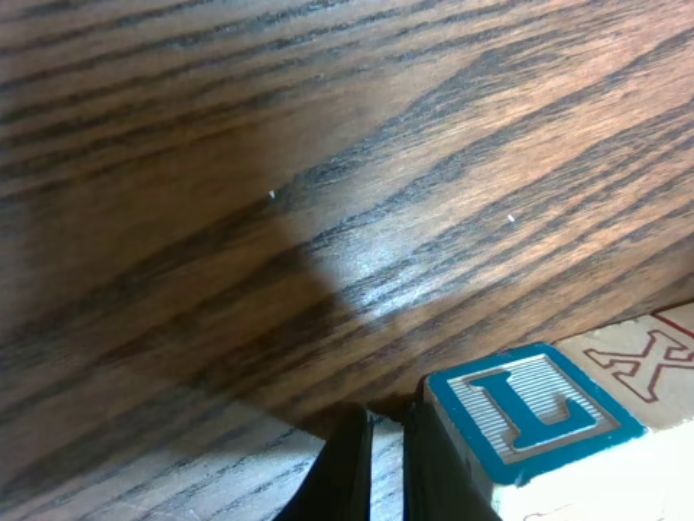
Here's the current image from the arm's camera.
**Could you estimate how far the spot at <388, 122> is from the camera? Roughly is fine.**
3 in

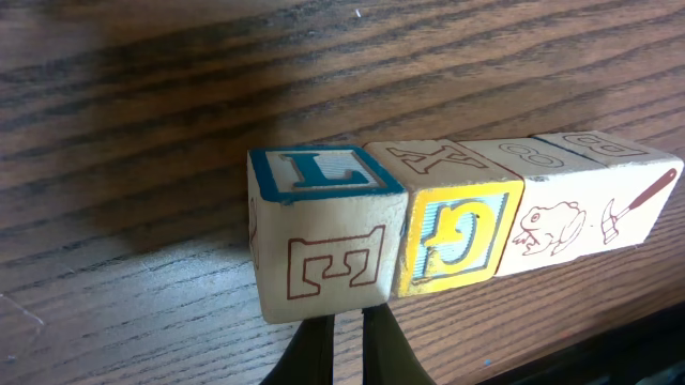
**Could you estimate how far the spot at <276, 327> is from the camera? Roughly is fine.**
5 in

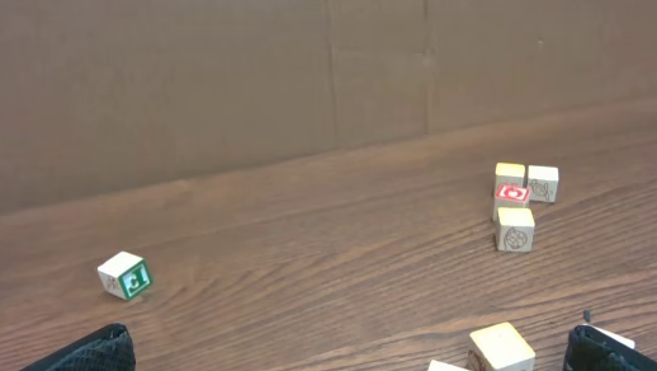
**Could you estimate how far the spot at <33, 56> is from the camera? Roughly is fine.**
20 in

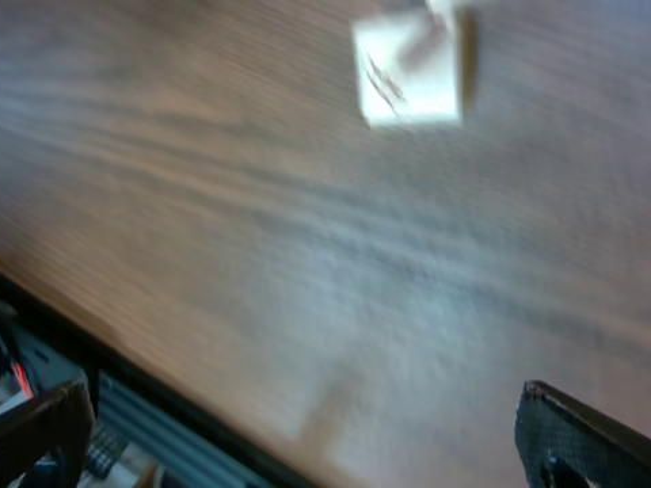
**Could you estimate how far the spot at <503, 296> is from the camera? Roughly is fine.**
7 in

